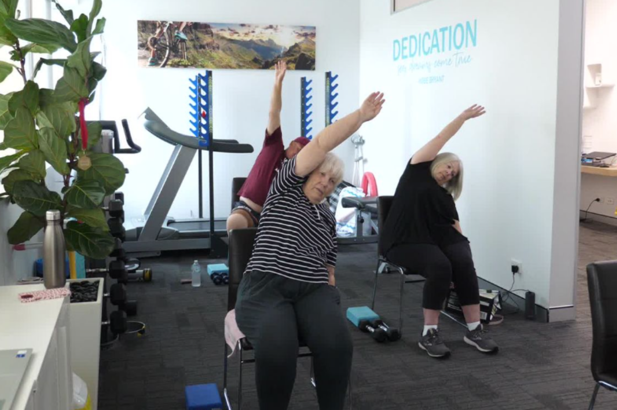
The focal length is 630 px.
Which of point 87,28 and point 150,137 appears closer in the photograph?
point 87,28

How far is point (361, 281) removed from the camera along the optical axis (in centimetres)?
476

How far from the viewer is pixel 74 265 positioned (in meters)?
2.98

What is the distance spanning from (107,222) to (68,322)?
5.10 ft

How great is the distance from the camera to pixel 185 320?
3.83m

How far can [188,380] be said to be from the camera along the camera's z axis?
9.68 ft

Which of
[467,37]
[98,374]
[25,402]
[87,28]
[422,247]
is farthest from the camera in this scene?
[467,37]

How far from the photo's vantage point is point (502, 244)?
4246mm

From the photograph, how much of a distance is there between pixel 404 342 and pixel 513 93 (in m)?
1.76

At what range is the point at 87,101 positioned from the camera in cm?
250

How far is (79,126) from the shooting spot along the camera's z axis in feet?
8.59

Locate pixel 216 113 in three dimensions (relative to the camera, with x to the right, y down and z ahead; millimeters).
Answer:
(-945, -943, 6508)

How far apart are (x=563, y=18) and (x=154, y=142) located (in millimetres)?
4051

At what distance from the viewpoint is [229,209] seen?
6.76 metres

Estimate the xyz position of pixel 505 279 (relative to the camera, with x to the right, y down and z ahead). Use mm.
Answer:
(1313, 499, 4219)

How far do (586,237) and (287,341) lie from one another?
5.00 metres

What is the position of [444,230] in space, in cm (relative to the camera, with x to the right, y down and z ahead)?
(76, 14, 355)

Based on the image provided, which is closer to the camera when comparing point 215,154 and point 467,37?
point 467,37

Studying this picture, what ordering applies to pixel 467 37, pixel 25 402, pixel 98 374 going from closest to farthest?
pixel 25 402 → pixel 98 374 → pixel 467 37

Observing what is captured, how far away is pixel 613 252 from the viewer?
18.6ft

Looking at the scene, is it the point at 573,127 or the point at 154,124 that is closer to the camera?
the point at 573,127

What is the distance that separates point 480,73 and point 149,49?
11.0ft

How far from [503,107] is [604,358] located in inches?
96.5
